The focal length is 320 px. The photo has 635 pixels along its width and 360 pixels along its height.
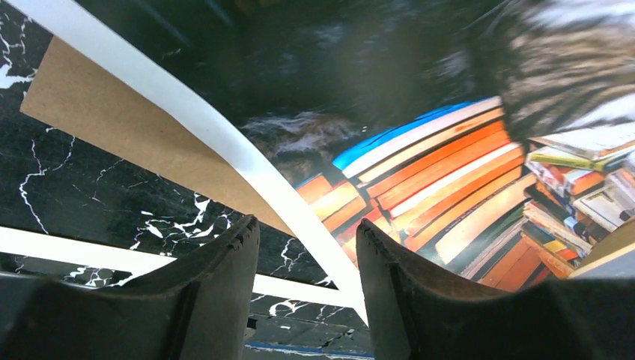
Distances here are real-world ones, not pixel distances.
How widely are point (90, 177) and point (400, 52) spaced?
0.501 feet

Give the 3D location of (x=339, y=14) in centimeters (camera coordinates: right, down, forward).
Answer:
(1.0, -6.1, 11.7)

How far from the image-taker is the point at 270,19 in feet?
0.376

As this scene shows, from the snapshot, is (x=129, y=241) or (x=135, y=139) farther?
(x=129, y=241)

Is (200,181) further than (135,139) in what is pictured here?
Yes

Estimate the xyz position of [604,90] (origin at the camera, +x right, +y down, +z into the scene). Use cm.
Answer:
(14.8, -4.7, 16.1)

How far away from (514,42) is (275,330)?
310mm

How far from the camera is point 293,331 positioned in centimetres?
33.8

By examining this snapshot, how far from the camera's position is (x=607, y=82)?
0.159m

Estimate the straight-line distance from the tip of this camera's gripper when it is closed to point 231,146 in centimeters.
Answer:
5.0

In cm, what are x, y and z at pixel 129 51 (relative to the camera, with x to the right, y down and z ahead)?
(-6.6, -4.8, 11.6)

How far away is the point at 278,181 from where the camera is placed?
0.173 m

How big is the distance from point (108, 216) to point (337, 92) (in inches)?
5.50

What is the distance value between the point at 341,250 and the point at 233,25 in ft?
0.537

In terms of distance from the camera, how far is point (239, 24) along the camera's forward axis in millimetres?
114

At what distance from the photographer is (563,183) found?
211mm

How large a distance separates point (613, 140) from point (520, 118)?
77mm

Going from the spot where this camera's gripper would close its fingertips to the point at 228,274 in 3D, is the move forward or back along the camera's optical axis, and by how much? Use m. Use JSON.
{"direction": "back", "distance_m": 0.055}

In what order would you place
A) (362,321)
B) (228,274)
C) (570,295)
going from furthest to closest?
(362,321)
(228,274)
(570,295)

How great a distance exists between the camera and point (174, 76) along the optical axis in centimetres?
12.5

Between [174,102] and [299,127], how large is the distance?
0.178 feet

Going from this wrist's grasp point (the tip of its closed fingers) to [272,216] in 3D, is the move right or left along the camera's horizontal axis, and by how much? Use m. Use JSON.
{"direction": "left", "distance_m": 0.021}

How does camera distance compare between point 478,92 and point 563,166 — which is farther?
point 563,166

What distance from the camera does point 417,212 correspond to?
0.689 feet

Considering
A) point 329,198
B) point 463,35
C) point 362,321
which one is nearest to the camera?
point 463,35

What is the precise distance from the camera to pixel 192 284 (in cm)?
7.2

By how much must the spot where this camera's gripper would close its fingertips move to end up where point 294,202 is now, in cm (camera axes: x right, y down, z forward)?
(-0.7, -0.6, 3.7)
